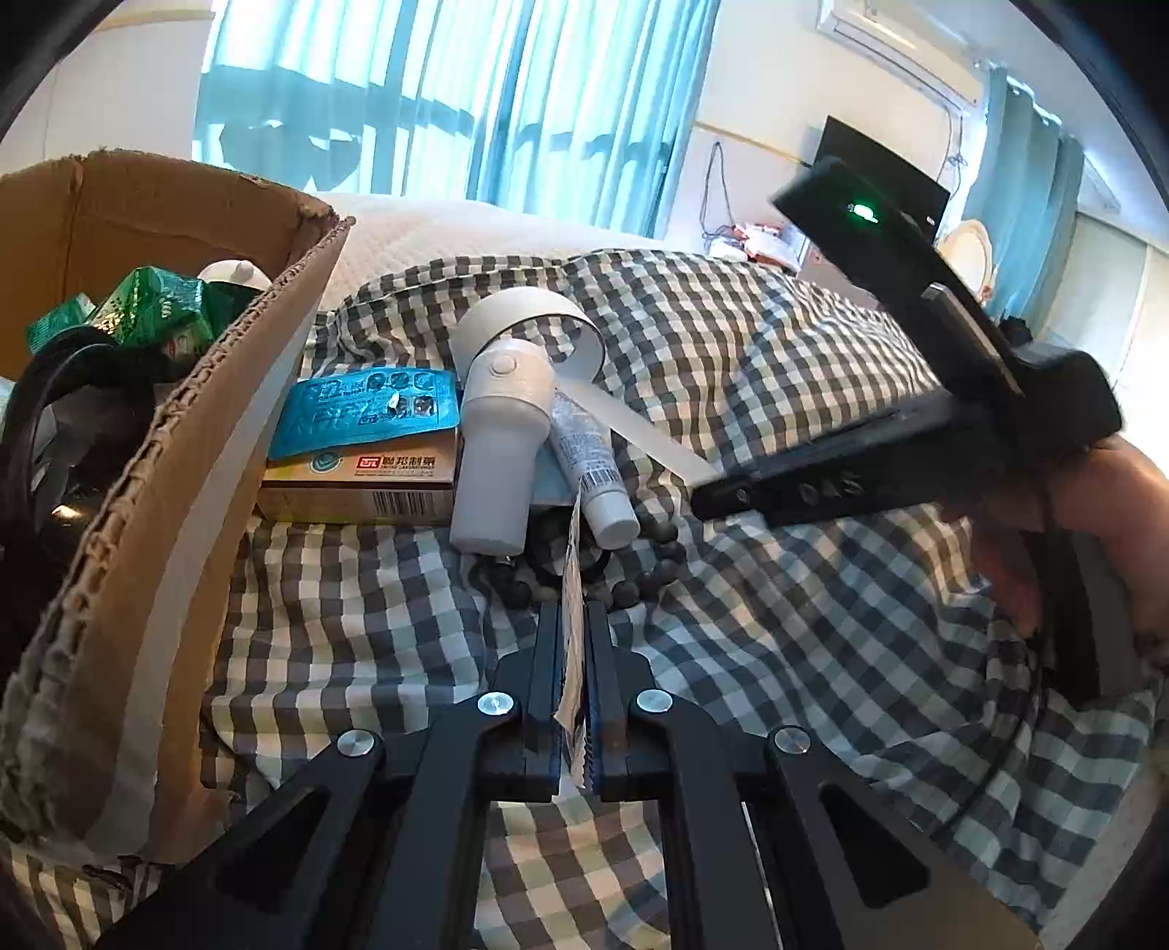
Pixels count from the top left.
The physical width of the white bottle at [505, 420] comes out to 3.4 centimetres.
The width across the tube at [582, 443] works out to 2.3 centimetres.
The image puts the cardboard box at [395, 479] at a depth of 19.9 centimetres.
